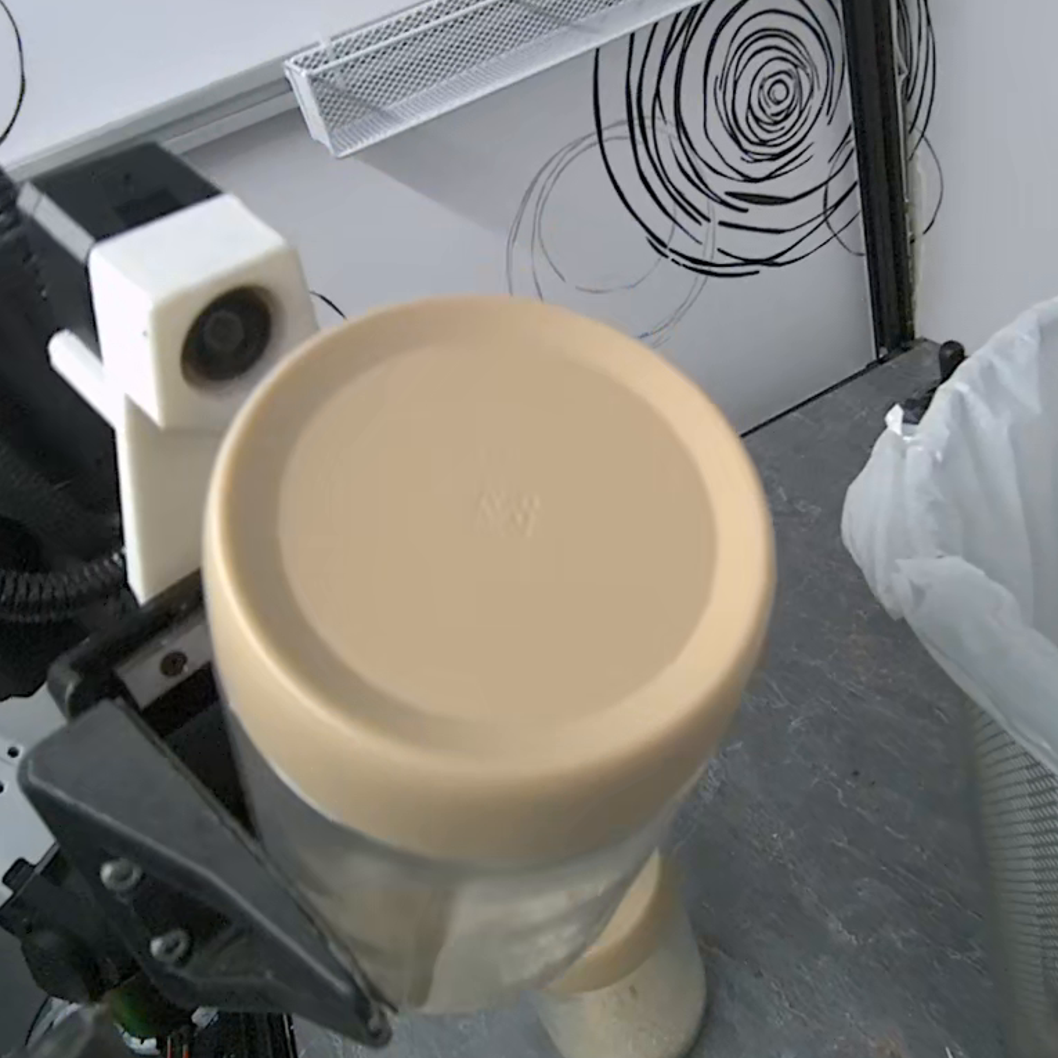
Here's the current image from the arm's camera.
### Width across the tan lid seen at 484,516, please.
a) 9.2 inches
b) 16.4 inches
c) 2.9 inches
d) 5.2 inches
c)

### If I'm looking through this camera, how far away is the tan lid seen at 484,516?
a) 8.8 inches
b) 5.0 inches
b)

